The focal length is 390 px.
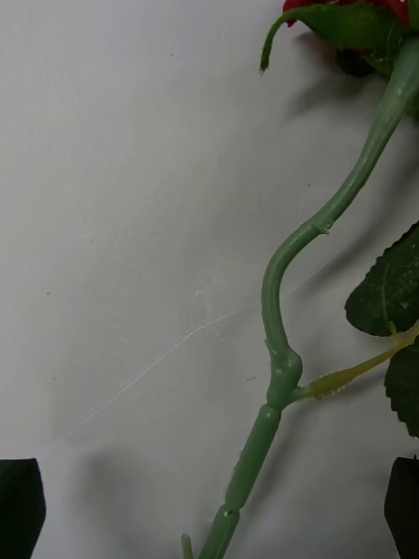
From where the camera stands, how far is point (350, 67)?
0.115 m

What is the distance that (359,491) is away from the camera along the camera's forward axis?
109mm

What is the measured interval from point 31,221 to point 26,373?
0.166 feet

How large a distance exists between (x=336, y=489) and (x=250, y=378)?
39 millimetres

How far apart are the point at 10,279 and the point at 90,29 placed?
91 mm

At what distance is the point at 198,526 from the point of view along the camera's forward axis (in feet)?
0.378

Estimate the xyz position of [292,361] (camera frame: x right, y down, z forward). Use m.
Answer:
(0.022, 0.021, 0.101)

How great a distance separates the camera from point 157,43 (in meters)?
0.130

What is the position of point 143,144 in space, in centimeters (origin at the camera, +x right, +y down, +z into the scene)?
(-2.2, -4.5, 12.8)

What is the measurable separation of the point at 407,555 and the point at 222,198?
10.5 centimetres

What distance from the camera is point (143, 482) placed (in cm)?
11.9

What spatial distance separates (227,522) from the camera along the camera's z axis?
11.0cm

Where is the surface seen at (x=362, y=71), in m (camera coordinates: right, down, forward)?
(0.046, -0.063, 0.115)

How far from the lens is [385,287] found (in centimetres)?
9.2

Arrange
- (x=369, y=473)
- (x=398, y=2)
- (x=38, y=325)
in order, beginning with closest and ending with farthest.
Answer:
(x=398, y=2)
(x=369, y=473)
(x=38, y=325)

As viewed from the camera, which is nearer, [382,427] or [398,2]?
[398,2]

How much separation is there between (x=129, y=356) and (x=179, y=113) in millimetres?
80

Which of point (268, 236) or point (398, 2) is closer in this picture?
point (398, 2)

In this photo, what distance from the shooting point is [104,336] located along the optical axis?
0.125m

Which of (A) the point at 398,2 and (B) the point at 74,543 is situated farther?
(B) the point at 74,543

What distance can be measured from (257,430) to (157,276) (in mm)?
55

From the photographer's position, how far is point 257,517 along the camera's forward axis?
113 mm

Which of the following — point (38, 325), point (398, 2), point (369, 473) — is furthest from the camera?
point (38, 325)
